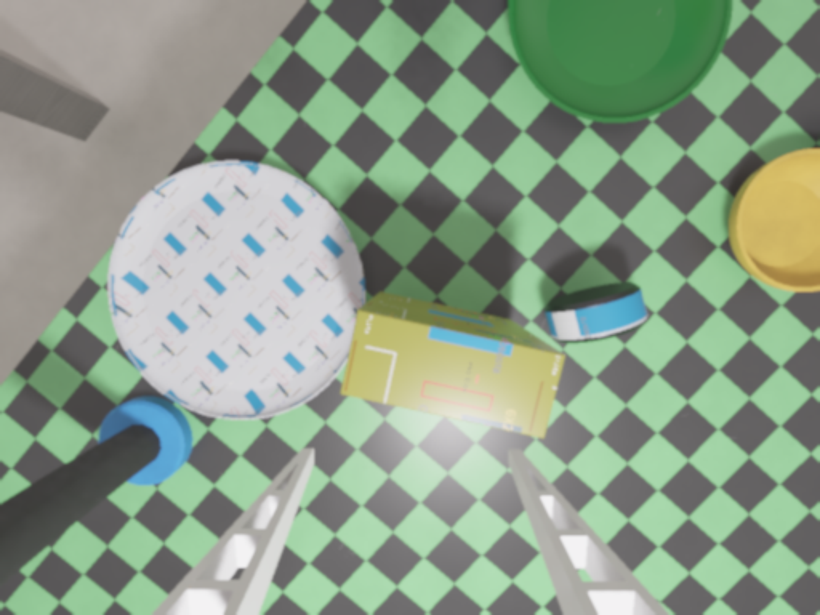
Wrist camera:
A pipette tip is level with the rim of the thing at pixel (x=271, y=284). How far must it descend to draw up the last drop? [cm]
1.6 centimeters

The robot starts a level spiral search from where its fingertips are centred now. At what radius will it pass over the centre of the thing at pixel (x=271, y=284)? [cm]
18.2 centimeters

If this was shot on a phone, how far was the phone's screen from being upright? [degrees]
84 deg

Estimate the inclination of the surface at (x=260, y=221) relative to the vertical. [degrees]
90 deg

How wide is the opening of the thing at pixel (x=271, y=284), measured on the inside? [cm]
25.2 centimeters

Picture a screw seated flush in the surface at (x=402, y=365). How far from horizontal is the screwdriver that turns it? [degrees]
90 deg

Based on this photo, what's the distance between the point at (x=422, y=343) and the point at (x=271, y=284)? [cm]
23.3 centimeters

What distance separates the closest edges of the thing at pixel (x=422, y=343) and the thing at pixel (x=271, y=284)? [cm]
1.1 centimeters

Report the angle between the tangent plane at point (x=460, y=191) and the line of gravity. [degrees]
90 deg

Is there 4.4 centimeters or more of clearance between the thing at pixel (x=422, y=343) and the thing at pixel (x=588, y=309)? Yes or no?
no

